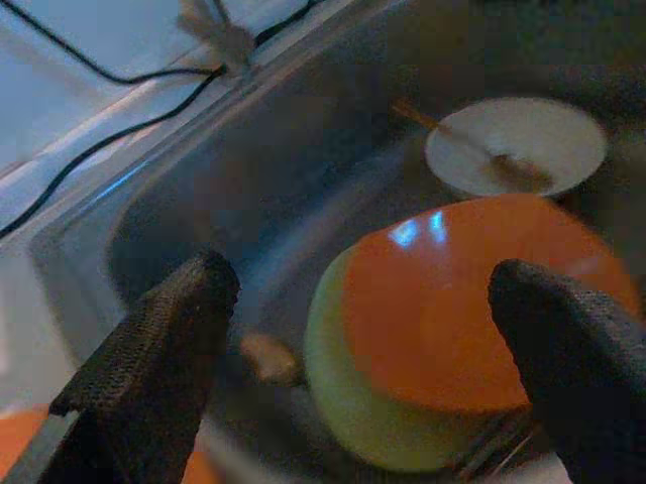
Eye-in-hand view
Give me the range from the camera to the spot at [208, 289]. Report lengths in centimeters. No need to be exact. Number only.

9

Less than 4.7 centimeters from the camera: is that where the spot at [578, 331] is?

no

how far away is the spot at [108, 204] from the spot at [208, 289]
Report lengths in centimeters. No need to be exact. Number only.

30

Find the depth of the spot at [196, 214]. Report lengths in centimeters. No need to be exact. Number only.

38

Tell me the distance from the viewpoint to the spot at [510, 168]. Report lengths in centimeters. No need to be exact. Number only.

41

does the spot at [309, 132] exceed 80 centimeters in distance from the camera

no

